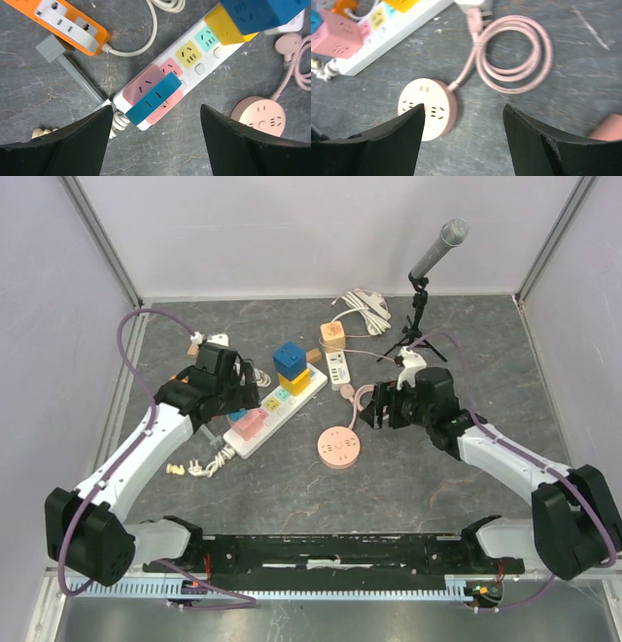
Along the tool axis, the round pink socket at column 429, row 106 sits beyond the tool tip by 2.1 in.
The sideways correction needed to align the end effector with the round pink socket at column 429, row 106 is 2.2 in to the left.
